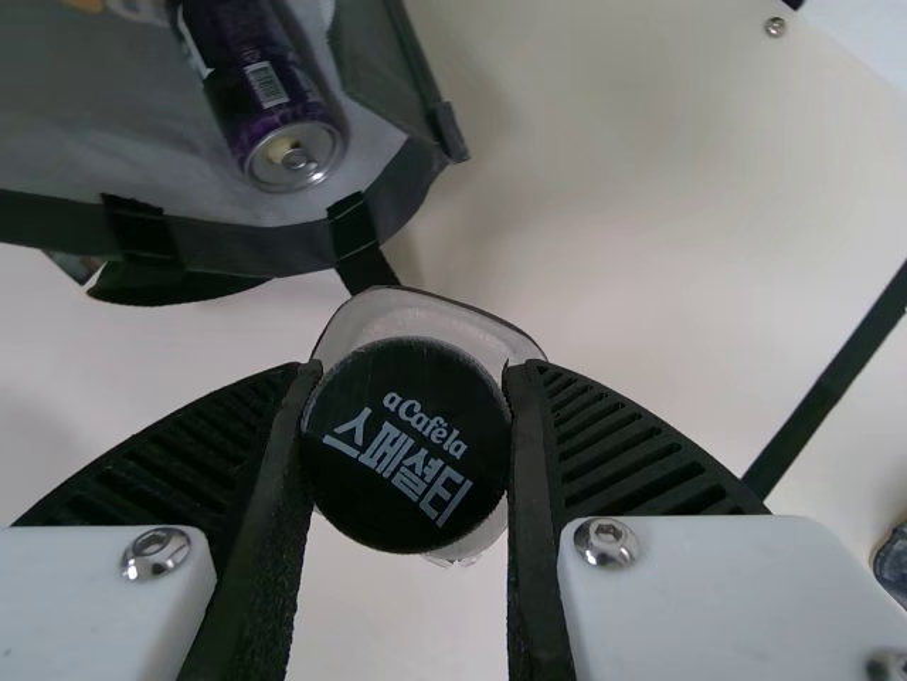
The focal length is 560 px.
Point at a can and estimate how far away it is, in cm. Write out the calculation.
Pixel: (275, 119)
Endpoints: (211, 107), (302, 64)
Size in pixels = sqrt((302 - 211)^2 + (107 - 64)^2) = 101 px
Physical size: about 5.1 cm
Depth = focal length * physical size / size in pixels = 560 * 5.1 / 101 = 28.3 cm
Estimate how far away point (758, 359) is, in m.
0.346
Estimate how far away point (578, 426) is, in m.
0.094
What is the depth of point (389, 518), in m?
0.094
